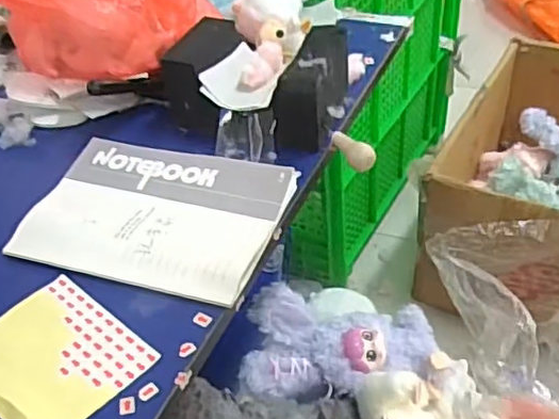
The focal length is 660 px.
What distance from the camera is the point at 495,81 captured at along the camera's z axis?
1172 millimetres

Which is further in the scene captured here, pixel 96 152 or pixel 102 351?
pixel 96 152

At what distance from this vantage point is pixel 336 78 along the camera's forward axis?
1.991ft

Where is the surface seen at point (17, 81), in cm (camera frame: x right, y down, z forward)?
(-26.6, -12.9, 67.7)

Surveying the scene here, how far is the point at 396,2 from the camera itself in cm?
102.7

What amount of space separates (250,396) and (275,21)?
15.78 inches

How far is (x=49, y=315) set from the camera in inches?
18.72

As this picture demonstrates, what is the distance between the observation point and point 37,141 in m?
0.65

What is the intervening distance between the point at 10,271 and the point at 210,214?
17.7 cm

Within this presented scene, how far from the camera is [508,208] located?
0.93 meters

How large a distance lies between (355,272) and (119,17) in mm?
693

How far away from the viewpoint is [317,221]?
1105 mm

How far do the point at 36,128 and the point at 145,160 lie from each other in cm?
14.4

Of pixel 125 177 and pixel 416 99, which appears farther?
pixel 416 99

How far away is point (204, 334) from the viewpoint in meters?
0.46

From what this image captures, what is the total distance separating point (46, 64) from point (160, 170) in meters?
0.22

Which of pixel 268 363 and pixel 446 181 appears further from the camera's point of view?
pixel 446 181

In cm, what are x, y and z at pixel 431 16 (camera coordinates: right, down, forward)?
(27.5, -34.6, 120.0)

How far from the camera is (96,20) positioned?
65.5cm

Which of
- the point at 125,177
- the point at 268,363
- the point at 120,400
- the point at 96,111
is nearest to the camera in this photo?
the point at 120,400

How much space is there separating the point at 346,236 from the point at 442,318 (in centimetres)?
21.8

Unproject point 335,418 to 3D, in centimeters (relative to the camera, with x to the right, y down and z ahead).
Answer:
(6.0, 22.2, 68.4)

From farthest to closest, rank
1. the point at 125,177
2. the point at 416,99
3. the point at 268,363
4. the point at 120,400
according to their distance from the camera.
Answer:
the point at 416,99 → the point at 268,363 → the point at 125,177 → the point at 120,400
